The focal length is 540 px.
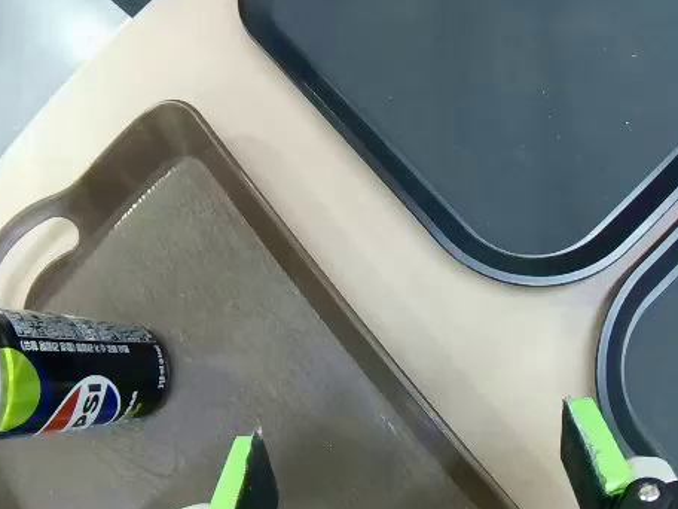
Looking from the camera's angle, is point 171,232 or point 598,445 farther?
point 171,232

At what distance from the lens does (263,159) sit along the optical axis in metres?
0.272

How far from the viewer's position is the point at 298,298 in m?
0.255

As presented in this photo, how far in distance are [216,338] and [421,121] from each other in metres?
0.146

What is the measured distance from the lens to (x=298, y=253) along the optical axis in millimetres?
258

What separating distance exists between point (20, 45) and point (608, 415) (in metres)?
1.543

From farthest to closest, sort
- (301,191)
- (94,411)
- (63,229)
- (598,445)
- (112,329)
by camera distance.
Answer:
(63,229)
(301,191)
(112,329)
(94,411)
(598,445)

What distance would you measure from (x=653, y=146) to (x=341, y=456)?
0.208m

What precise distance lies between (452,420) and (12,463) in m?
0.280

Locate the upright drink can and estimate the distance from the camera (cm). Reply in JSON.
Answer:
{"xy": [48, 369], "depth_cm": 17.7}

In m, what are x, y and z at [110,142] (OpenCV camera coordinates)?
(-0.138, -0.067, 0.300)

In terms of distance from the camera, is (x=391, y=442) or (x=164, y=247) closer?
(x=391, y=442)

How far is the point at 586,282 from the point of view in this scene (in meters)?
0.224

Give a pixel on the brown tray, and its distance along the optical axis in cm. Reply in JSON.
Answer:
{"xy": [277, 340], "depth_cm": 25.5}

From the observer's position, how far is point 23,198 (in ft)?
1.033

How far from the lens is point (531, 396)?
224mm

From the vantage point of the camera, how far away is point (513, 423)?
22.4cm

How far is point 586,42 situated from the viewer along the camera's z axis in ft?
0.770

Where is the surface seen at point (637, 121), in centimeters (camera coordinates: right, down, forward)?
(14.1, -6.4, 22.4)
